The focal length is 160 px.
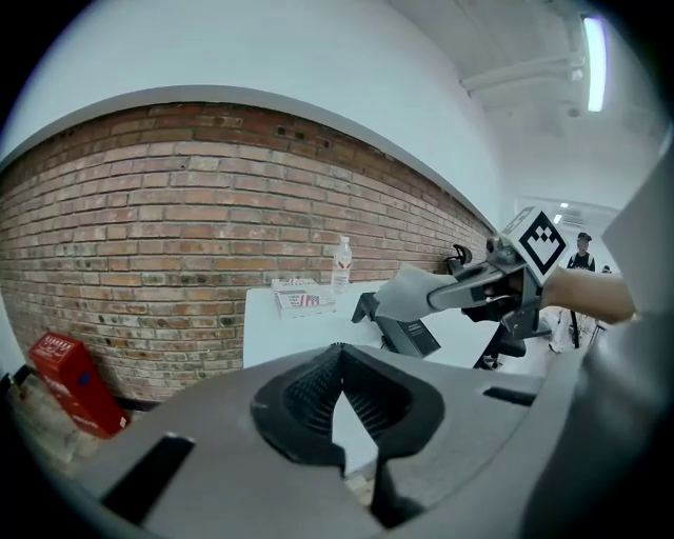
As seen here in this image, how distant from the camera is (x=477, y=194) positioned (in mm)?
1134

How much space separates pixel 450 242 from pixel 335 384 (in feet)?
5.15

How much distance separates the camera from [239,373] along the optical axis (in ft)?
0.21

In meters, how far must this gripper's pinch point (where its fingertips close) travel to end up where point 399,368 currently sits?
0.04

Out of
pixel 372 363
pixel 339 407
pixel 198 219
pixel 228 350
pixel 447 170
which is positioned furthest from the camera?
pixel 447 170

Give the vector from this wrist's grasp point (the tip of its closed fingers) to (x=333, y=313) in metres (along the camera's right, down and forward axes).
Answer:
(-0.024, 0.084, 0.368)

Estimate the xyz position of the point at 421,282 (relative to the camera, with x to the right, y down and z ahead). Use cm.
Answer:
(12.2, 2.1, 21.7)

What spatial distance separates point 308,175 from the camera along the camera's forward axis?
0.59 m

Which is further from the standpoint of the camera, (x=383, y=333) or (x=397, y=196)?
(x=397, y=196)

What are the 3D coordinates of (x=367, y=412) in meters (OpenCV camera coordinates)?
(0.017, 0.086, 0.075)

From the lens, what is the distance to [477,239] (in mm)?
1657

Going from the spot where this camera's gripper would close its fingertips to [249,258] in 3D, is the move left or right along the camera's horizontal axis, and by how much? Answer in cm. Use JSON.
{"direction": "left", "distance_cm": 34.4}

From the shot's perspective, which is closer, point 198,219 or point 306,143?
point 198,219

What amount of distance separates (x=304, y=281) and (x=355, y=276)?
285 mm

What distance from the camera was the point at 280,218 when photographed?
578mm

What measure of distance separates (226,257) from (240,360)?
1.576 feet

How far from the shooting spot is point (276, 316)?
41.5 cm

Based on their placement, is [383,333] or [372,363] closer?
[372,363]

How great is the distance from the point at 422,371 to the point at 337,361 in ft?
0.17

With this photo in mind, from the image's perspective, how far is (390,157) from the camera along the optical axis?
0.75 meters

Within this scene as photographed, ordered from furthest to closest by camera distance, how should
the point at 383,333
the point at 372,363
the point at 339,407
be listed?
the point at 383,333, the point at 339,407, the point at 372,363

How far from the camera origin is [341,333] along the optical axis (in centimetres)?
37.9

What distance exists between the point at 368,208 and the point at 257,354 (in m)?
0.74

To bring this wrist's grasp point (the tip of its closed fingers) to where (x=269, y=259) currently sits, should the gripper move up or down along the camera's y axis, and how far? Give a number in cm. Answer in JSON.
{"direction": "up", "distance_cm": 8.9}

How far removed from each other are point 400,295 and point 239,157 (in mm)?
670

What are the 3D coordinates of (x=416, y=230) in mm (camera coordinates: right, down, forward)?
(515, -255, 976)

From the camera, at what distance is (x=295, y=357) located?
88 mm
